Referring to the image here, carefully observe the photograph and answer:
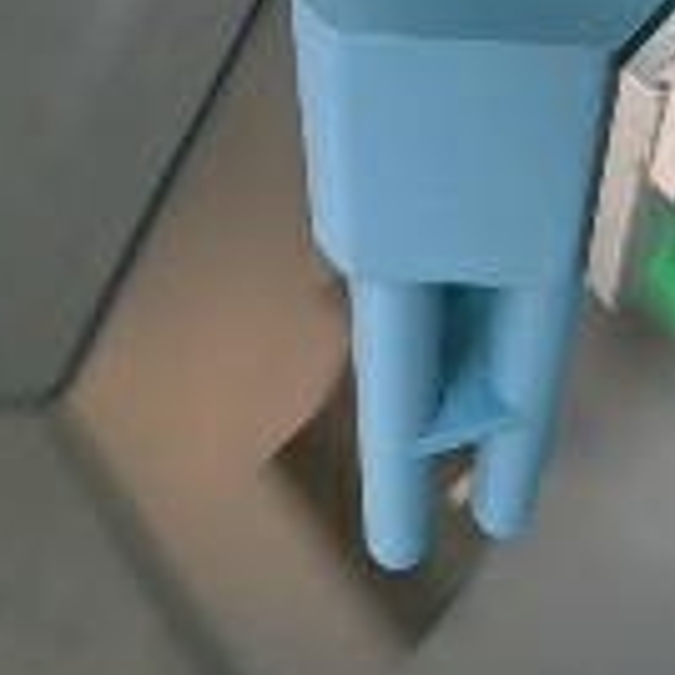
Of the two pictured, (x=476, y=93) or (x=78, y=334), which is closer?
(x=476, y=93)

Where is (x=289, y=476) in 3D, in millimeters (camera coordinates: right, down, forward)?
(-26, 60, 476)

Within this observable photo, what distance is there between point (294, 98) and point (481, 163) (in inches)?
15.84

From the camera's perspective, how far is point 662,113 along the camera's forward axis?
0.11m

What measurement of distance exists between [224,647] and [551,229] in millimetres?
454

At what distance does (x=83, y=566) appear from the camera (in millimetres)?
562

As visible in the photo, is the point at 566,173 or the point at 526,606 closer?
the point at 566,173

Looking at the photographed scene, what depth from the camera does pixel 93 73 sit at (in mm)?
529

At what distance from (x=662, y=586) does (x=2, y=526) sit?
1.407 feet

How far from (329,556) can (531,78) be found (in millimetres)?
410

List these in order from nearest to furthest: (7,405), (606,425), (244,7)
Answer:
(606,425) < (244,7) < (7,405)

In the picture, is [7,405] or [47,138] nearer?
[47,138]

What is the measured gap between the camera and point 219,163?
54.3 cm

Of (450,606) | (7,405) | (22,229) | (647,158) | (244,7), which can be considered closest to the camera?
(647,158)

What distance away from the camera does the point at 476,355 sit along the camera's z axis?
19.3cm

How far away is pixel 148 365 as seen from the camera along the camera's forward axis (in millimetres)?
573

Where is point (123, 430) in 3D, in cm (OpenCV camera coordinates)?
(-14.8, 4.8, 58.4)

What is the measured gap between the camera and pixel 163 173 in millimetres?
557

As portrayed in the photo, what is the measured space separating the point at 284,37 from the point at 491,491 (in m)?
0.36

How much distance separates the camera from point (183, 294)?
0.56m

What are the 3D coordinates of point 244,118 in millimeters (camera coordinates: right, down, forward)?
(-61, -111, 534)

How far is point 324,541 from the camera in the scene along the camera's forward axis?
462 mm
